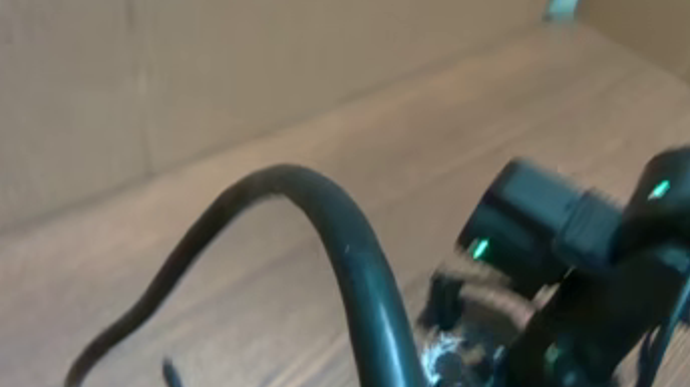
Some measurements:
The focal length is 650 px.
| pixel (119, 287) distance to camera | 23in. |
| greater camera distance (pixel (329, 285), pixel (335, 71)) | Pixel (335, 71). |
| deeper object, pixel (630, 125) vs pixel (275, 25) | Pixel (630, 125). |
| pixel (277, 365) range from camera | 22in. |
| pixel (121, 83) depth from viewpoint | 24in. |
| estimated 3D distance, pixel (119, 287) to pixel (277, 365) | 6in. |
